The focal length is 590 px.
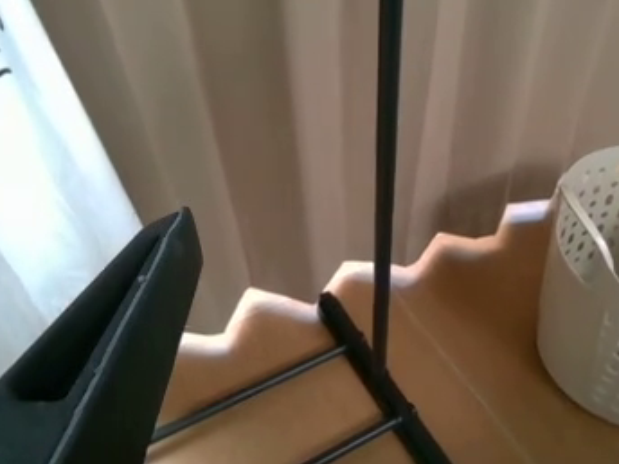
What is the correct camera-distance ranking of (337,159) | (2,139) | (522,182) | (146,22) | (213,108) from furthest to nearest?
(522,182), (337,159), (213,108), (146,22), (2,139)

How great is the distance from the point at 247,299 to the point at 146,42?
602 mm

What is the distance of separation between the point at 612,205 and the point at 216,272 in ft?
2.290

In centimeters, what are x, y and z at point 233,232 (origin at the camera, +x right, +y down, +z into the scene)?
(-12.5, 0.2, 100.9)

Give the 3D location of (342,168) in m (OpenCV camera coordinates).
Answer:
(0.061, -0.111, 1.024)

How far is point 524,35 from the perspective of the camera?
2.981 feet

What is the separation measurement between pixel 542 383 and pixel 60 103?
0.868 meters

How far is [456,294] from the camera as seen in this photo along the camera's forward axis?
3.801ft

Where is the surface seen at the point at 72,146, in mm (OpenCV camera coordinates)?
(-204, -74, 537)

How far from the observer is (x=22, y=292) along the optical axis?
0.521m

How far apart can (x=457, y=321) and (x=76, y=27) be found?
809 mm

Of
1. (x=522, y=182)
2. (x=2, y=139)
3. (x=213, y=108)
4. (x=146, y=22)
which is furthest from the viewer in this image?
(x=522, y=182)

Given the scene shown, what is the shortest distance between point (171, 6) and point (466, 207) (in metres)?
0.720

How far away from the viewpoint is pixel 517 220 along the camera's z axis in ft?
4.317

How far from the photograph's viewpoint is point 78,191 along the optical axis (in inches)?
22.33

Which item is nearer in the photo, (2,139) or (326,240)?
(2,139)

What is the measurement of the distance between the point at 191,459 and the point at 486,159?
0.743m

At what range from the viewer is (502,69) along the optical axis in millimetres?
956

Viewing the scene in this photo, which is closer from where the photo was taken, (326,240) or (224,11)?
(224,11)

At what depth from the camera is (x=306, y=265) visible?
106.3 centimetres

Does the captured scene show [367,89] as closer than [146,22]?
No

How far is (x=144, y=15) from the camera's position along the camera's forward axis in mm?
667

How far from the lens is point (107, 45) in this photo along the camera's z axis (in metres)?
0.652
